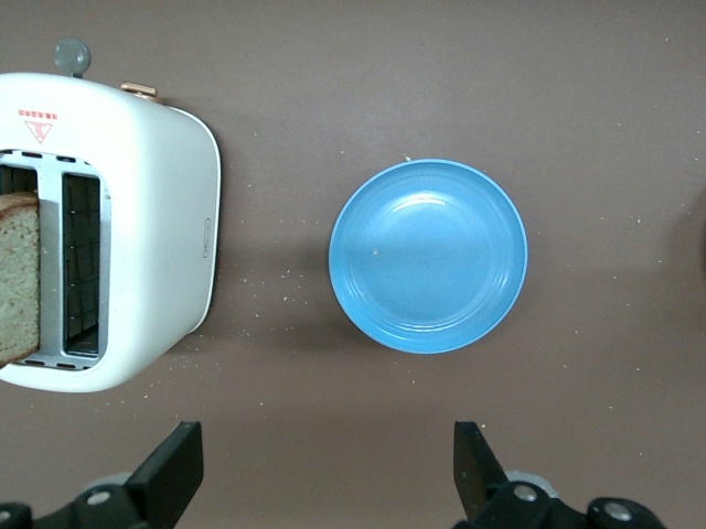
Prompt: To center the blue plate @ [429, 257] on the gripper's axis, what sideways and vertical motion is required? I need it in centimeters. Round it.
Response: Move 9 cm to the right and 5 cm up.

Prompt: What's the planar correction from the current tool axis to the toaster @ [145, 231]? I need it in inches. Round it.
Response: To line the gripper up with the toaster @ [145, 231] in its own frame, it should move 5 in to the left and 3 in up.

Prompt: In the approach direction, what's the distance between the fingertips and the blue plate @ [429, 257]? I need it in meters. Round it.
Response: Still 0.29 m.

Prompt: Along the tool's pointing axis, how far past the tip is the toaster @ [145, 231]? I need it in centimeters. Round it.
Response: Something like 13 cm.

